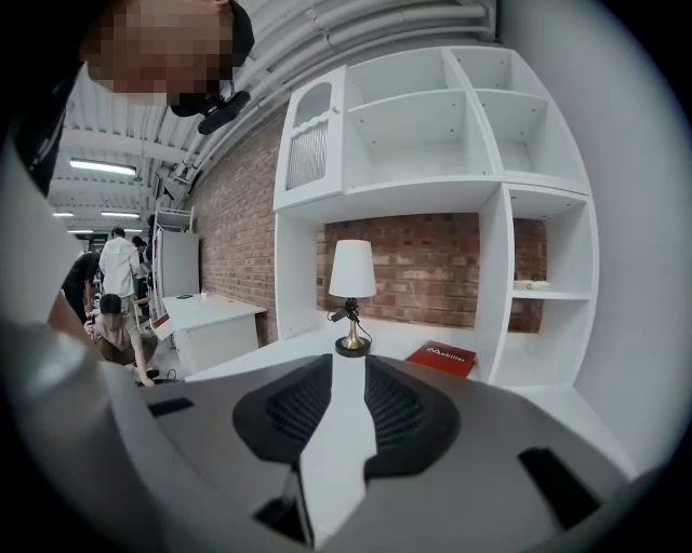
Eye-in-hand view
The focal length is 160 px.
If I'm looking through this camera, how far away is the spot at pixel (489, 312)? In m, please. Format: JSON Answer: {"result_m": 0.371}
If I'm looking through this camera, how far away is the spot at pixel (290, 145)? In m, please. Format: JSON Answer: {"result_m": 0.525}
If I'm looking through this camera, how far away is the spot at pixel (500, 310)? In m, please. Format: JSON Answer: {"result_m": 0.305}
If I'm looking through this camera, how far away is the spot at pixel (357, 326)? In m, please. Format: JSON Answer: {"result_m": 0.697}
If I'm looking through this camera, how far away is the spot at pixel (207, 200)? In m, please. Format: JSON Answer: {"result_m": 1.785}
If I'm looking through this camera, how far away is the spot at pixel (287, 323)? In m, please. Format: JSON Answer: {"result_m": 0.638}
